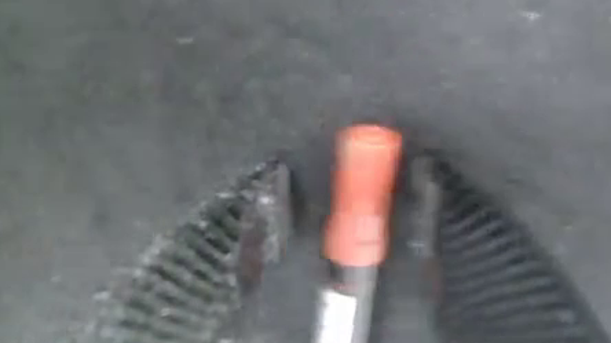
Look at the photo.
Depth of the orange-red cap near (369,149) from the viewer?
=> 11.1 centimetres
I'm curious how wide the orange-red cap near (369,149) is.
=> 1.1 centimetres
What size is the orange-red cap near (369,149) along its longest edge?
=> 2.7 centimetres
